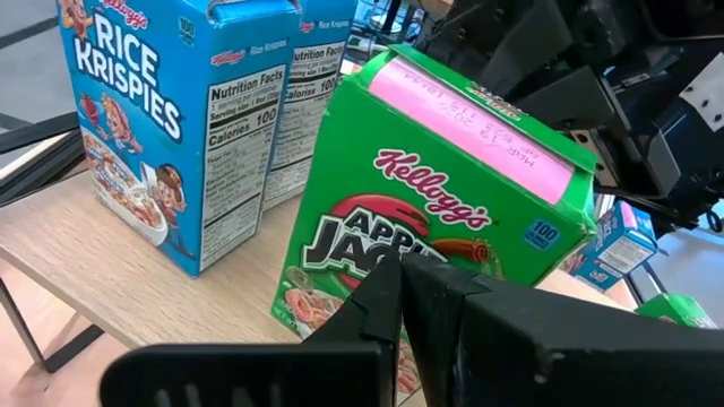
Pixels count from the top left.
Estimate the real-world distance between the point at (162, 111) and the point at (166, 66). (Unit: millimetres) 17 mm
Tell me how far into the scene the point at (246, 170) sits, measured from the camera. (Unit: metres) 0.152 m
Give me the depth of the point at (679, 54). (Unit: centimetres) 15.5 cm
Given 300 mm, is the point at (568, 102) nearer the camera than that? Yes
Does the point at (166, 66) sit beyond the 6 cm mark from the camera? Yes
